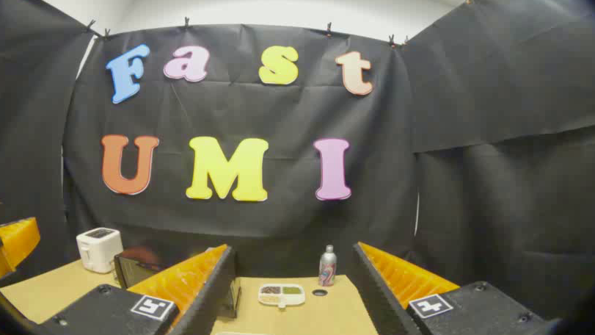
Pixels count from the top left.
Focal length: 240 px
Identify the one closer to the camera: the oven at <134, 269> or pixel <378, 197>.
The oven at <134, 269>
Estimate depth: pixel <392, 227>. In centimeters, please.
~112.4 cm
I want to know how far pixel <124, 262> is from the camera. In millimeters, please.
~508 mm
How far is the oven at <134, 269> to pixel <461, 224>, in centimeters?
~122.6 cm
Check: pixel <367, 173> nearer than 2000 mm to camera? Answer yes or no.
Yes
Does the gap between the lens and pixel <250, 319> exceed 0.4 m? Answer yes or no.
Yes
